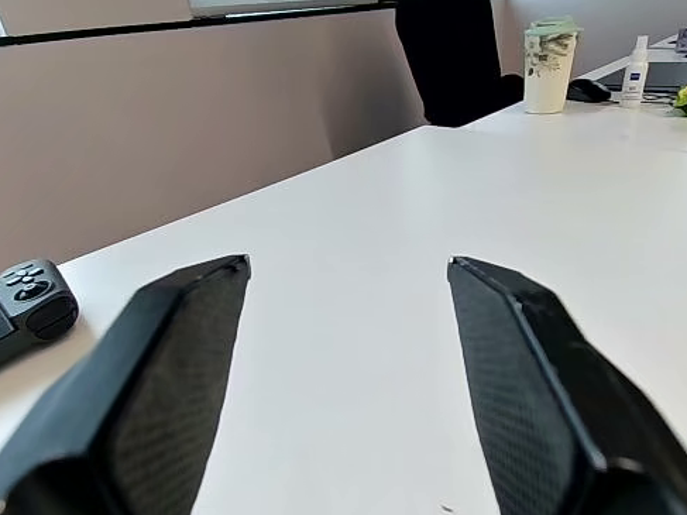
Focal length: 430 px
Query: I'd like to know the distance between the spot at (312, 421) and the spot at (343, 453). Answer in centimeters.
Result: 3
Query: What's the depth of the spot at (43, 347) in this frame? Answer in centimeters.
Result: 33
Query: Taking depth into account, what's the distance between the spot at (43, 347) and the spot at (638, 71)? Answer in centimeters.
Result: 93
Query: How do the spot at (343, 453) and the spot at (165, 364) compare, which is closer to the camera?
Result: spot at (165, 364)
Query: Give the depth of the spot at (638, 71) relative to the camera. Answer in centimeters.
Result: 72
